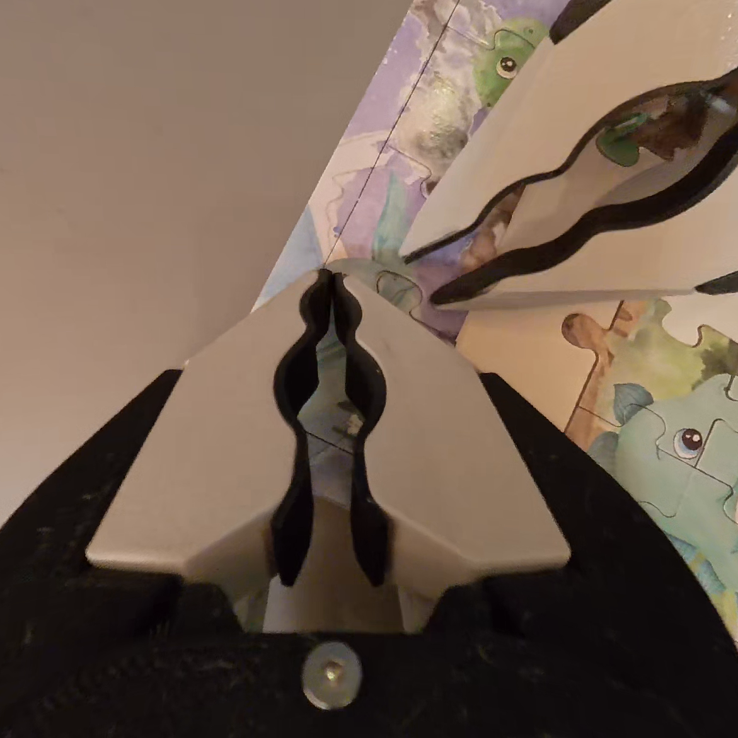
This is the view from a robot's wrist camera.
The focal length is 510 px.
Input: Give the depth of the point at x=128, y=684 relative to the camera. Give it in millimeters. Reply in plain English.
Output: In camera coordinates, the point at x=128, y=684 has a depth of 51 millimeters.
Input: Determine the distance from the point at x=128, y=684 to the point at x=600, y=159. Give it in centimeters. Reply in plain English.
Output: In the real scene, the point at x=128, y=684 and the point at x=600, y=159 are separated by 18.8 centimeters, point to point.
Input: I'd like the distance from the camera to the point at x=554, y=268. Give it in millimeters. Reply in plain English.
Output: The point at x=554, y=268 appears at a camera distance of 126 millimeters.
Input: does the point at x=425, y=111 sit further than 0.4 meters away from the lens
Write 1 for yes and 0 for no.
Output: 0
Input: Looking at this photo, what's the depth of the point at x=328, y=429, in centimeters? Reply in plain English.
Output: The camera sees the point at x=328, y=429 at a depth of 15.6 centimeters.
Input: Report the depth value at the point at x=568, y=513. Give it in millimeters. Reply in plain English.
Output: The camera sees the point at x=568, y=513 at a depth of 74 millimeters.
